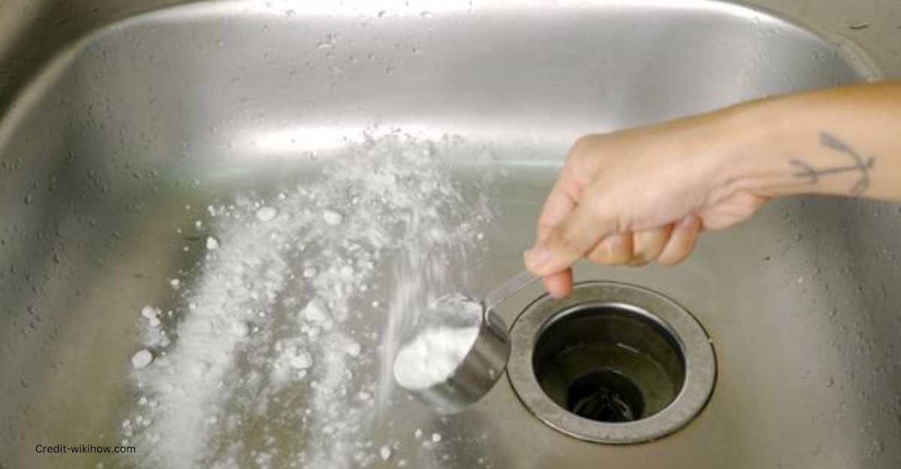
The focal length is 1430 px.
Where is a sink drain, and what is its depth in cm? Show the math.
Pixel: (612, 363)
Endpoints: (513, 352), (715, 375)
Size in the image = √((715 − 513)² + (375 − 352)²) = 203 px
Real size ≈ 11.3 cm
Distance = focal length × real size ÷ size in the image = 1430 × 11.3 ÷ 203 = 79.6 cm
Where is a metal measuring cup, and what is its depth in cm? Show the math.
Pixel: (477, 355)
Endpoints: (443, 413), (522, 272)
Size in the image = √((522 − 443)² + (413 − 272)²) = 162 px
Real size ≈ 8.3 cm
Distance = focal length × real size ÷ size in the image = 1430 × 8.3 ÷ 162 = 73.3 cm
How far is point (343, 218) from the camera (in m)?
0.85
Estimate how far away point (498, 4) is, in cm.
83.5
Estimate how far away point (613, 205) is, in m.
0.66
